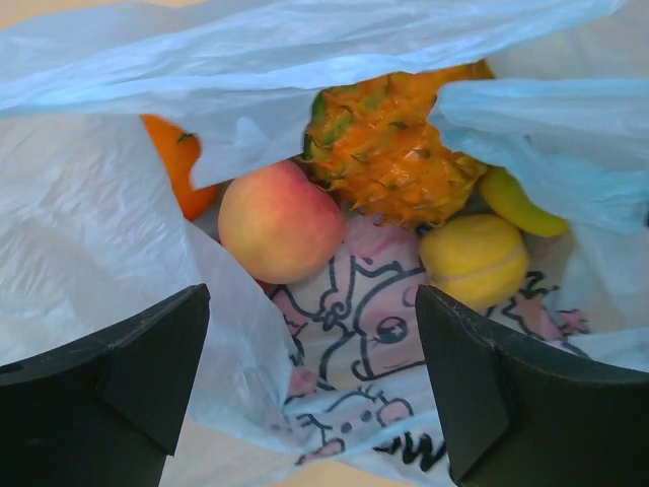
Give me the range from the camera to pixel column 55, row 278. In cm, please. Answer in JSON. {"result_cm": 15.0}
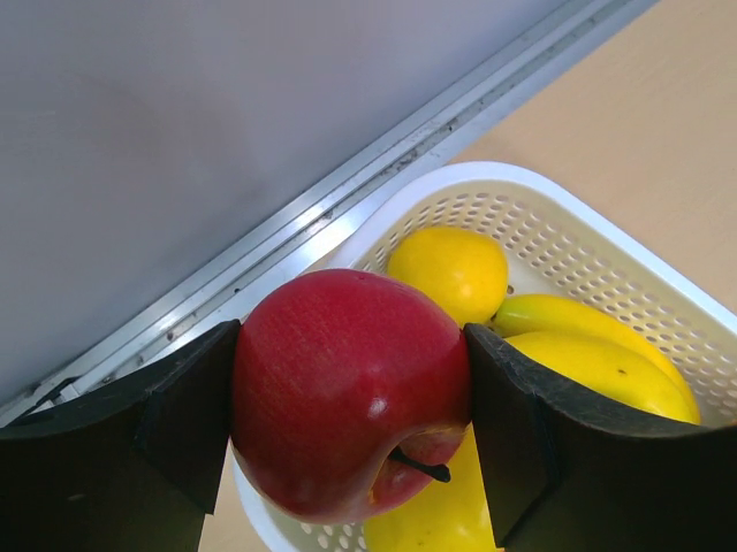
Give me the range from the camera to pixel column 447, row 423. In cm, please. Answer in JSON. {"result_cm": 11.7}
